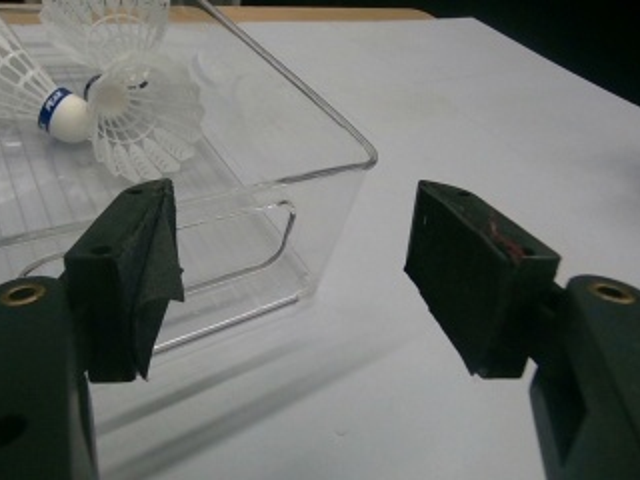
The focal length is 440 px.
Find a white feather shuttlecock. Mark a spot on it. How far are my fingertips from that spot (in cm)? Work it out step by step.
Where the fingertips would meet: pixel (291, 221), depth ~ 10.8 cm
White feather shuttlecock: pixel (147, 111), depth ~ 25.6 cm
Ahead = object depth - fingertip depth = 25.6 - 10.8 = 14.8 cm
Right of the fingertips ~ -7.9 cm
Down from the fingertips ~ -7.2 cm
Distance = sqrt(ahead**2 + right**2 + down**2) = sqrt(14.8**2 + (-7.9)**2 + (-7.2)**2) = 18.3 cm
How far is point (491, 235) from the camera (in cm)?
8.4
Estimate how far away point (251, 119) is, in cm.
23.0
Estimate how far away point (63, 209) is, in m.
0.21
